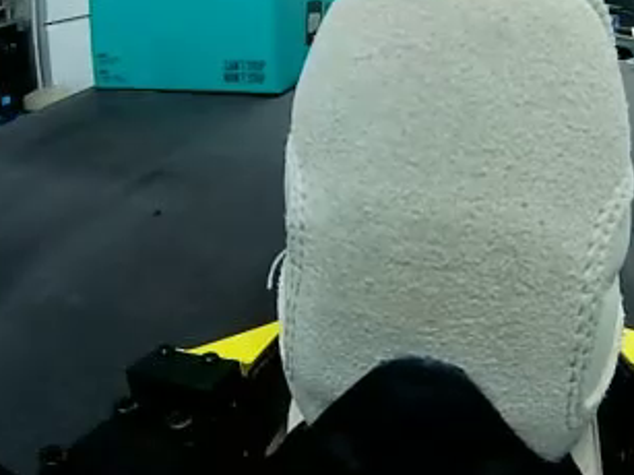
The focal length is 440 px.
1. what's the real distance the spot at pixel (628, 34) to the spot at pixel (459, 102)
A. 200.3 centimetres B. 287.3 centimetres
B
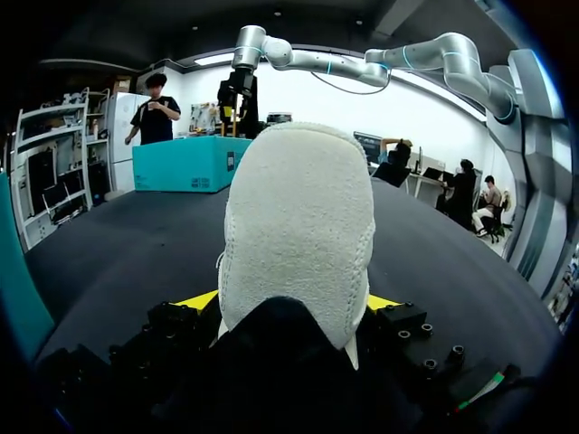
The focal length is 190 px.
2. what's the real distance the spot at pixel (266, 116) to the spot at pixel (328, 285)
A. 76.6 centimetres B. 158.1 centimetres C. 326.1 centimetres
C
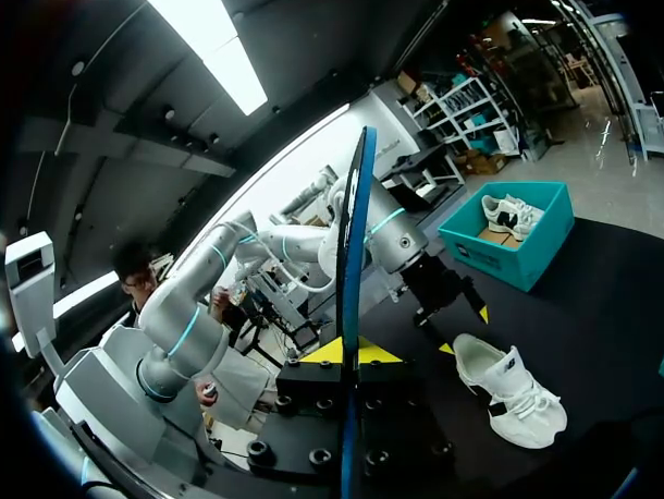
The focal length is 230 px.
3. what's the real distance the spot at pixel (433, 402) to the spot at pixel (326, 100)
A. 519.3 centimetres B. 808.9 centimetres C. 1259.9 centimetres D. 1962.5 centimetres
A
